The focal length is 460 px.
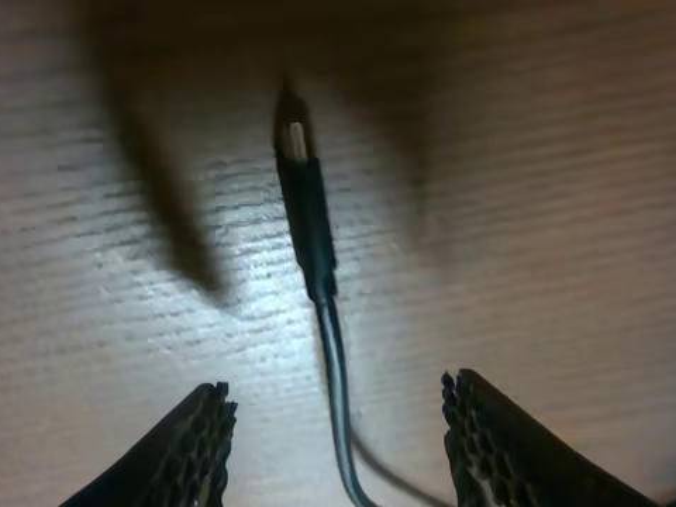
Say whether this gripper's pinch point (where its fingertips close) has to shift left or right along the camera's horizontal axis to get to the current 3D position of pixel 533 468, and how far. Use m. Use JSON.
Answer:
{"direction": "right", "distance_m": 0.031}

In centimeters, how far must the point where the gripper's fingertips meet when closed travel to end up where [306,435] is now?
5.2

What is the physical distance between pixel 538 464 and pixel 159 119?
85 millimetres

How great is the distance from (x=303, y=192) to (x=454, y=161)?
0.111 ft

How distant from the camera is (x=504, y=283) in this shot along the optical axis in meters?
0.123

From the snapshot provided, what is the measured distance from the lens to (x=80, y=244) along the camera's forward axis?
0.094 meters

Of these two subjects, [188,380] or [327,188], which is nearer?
[327,188]

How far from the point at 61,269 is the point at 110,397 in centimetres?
4.1

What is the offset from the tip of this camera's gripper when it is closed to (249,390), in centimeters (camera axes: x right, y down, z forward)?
(-2.1, 0.4, 3.1)

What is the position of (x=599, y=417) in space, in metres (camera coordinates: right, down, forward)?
(0.094, 0.059, 0.167)

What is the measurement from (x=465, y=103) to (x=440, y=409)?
0.096m

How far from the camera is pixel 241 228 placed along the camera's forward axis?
9.9 cm

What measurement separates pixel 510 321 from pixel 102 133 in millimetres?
113

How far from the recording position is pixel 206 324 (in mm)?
111

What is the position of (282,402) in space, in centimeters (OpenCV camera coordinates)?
(-1.6, 4.3, 13.1)

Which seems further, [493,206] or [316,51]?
[493,206]

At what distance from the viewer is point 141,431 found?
0.416ft

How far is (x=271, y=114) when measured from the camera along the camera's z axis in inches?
3.45

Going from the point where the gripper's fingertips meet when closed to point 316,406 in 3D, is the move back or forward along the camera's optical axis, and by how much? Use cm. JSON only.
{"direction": "forward", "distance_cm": 4.0}

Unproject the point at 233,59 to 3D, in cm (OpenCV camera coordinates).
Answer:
(-1.9, -3.5, 8.1)

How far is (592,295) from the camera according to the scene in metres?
0.132

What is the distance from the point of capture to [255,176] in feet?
0.308

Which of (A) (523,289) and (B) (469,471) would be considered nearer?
(B) (469,471)

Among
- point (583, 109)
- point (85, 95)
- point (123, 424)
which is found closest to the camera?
point (85, 95)

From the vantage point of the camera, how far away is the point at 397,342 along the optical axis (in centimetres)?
12.7

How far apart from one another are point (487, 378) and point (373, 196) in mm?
76

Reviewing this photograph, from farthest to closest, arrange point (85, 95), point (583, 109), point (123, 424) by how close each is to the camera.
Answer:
point (123, 424)
point (583, 109)
point (85, 95)
